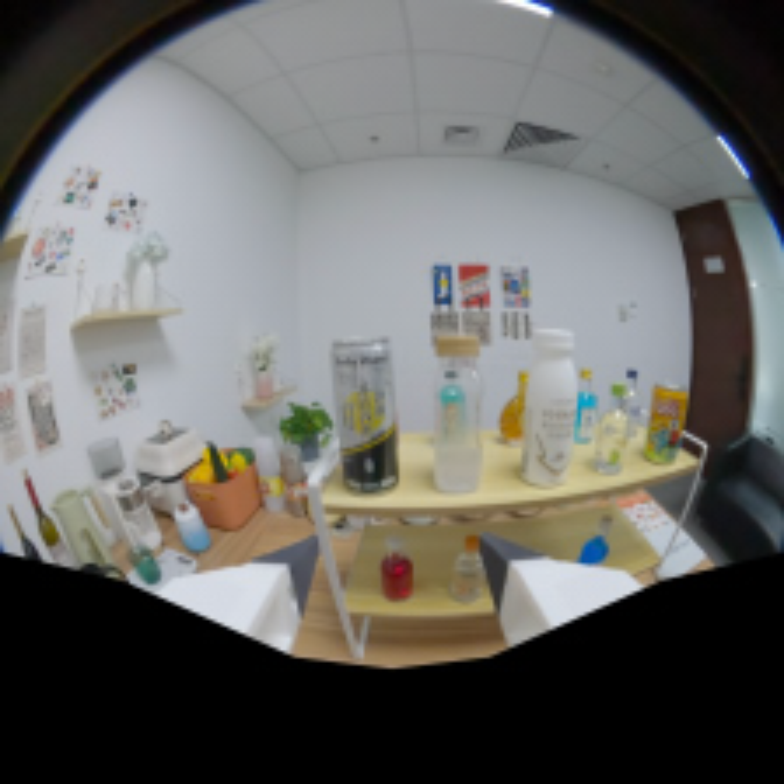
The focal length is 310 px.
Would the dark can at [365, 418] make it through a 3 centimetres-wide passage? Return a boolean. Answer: false
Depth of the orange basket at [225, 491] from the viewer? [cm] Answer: Close to 64.3 centimetres.
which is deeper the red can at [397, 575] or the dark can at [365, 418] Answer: I think the red can.
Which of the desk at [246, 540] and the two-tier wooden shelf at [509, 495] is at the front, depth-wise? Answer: The two-tier wooden shelf, by the look of it.
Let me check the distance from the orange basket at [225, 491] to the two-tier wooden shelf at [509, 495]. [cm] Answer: Straight line: 65.9 centimetres.
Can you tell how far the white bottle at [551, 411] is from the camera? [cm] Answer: The depth is 24.7 centimetres.
